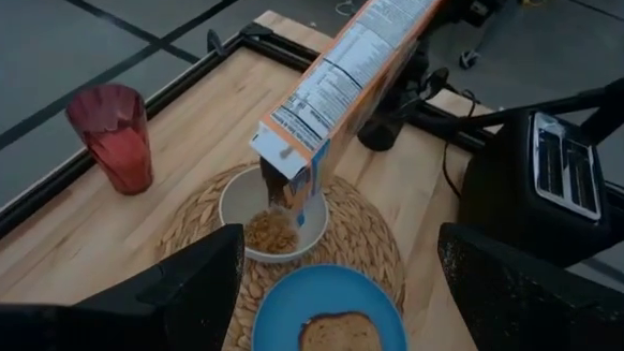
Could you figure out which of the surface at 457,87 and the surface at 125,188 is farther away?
The surface at 457,87.
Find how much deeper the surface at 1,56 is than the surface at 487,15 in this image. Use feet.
4.7 ft.
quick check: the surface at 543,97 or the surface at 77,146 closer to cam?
The surface at 77,146.
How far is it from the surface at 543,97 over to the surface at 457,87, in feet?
2.4 ft.
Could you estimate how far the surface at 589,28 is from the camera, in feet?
11.7 ft.
